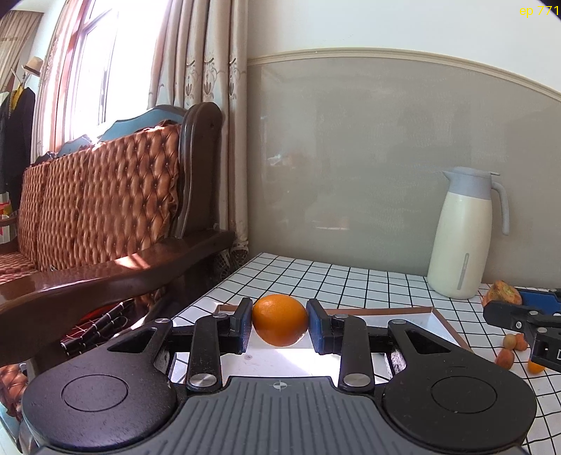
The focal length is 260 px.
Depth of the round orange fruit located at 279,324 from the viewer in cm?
12.8

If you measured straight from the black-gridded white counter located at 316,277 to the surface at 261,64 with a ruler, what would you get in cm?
58.9

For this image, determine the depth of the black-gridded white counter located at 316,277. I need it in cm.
57.4

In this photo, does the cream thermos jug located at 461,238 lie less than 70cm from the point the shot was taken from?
Yes.

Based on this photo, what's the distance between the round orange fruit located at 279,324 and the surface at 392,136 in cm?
57.8

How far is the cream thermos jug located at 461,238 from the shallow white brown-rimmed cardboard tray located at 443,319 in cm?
20.2

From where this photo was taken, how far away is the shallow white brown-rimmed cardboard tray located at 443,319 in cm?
31.8

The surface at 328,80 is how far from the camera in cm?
56.5

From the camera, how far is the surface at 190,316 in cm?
39.4

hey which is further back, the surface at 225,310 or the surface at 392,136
surface at 392,136

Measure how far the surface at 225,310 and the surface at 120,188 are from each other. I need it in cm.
51.7

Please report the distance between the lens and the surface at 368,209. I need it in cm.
61.5

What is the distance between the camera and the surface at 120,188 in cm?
62.3

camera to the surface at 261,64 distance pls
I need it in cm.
61.0

